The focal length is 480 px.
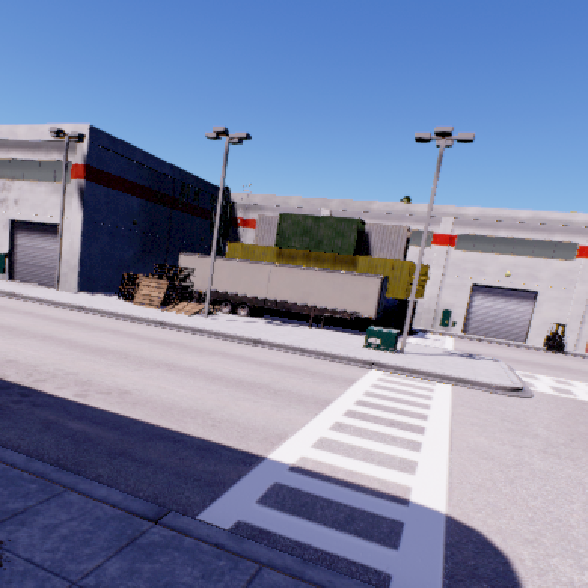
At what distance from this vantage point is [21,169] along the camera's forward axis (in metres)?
33.7

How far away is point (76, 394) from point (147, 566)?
663cm

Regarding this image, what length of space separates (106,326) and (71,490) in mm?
16026

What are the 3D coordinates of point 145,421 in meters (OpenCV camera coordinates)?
(-2.88, 2.46, 8.78)

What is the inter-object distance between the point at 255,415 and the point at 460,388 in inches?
407

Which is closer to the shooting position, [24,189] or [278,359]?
[278,359]

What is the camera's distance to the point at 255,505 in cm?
619

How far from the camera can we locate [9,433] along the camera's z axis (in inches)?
278

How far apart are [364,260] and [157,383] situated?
27.7 m

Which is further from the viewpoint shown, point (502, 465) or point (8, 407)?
point (502, 465)

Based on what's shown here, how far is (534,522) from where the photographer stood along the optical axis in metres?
7.35

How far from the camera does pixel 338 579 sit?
14.5 feet

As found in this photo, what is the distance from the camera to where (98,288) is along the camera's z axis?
112 ft

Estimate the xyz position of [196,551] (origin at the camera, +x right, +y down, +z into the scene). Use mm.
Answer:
(-968, 2572, 4445)

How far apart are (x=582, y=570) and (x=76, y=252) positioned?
1270 inches

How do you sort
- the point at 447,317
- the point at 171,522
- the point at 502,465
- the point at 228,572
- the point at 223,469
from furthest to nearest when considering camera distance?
the point at 447,317, the point at 502,465, the point at 223,469, the point at 171,522, the point at 228,572

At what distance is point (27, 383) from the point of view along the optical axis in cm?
991

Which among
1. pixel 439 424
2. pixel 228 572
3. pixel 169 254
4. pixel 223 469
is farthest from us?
pixel 169 254

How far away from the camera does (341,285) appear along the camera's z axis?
33.5m

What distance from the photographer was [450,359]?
79.9 ft

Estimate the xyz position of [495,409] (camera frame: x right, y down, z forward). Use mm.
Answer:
(5999, 3599, 15346)

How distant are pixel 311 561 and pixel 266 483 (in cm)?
207

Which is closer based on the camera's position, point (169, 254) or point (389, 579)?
point (389, 579)
